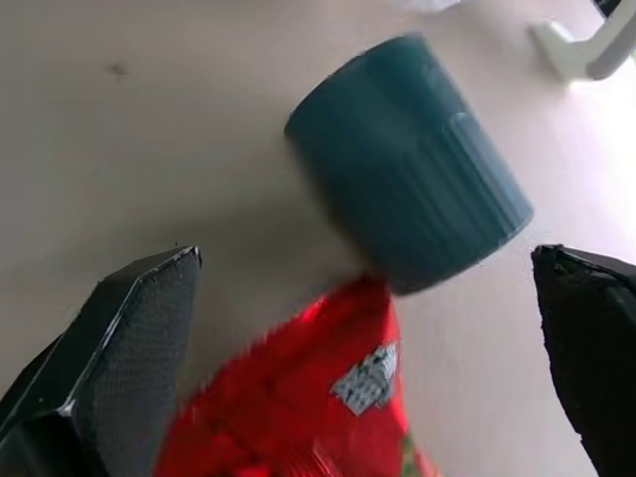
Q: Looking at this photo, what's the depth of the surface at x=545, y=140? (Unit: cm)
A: I'd say 31.0 cm.
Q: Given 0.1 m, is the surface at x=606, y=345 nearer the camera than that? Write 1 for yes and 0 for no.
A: 1
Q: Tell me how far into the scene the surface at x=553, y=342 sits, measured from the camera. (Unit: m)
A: About 0.090 m.
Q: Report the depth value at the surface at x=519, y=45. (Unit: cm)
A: The depth is 34.7 cm.
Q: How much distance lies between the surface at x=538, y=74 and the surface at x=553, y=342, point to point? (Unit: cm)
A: Best guess: 31.5 cm.
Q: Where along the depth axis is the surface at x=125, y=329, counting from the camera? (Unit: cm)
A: About 6.6 cm from the camera.
